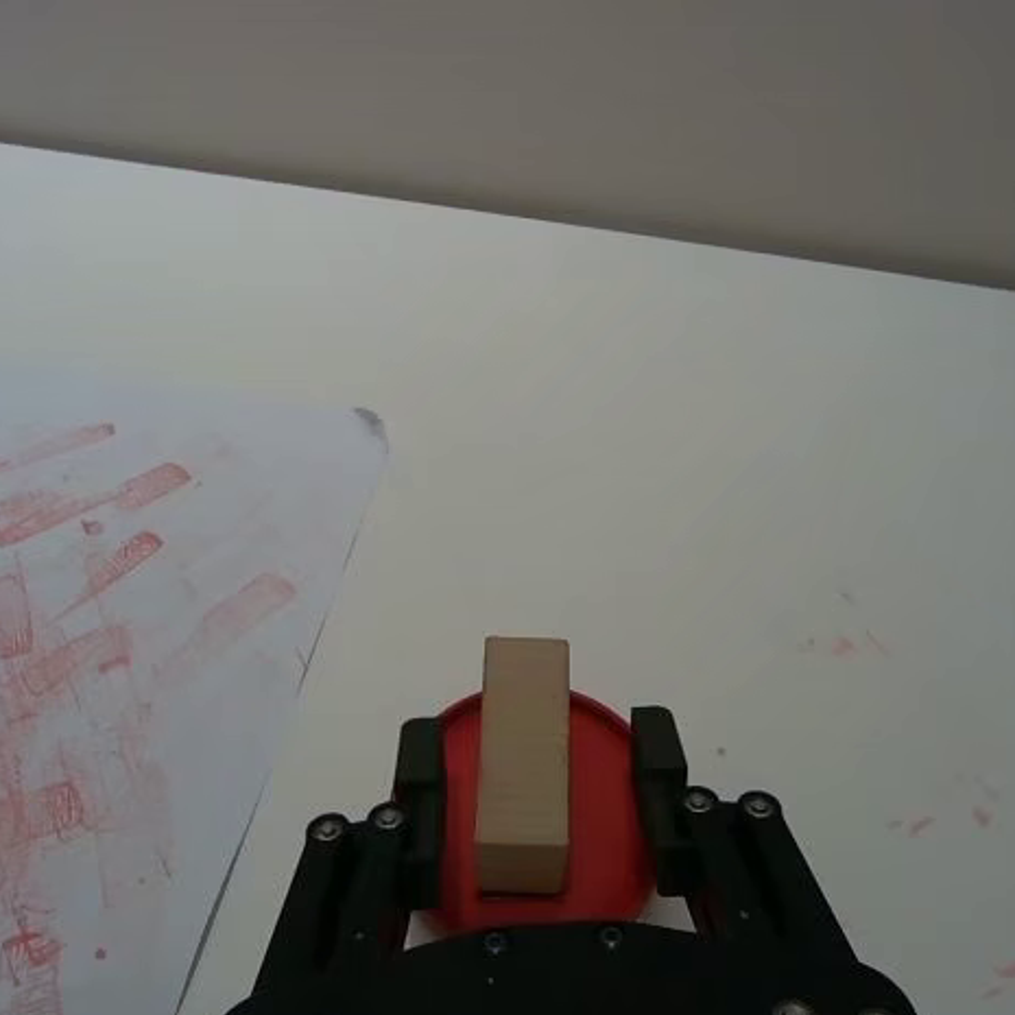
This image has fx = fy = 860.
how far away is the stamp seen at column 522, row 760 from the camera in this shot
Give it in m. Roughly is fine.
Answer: 0.16
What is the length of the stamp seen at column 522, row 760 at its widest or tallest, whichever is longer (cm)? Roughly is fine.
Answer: 5
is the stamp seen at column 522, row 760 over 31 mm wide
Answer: no
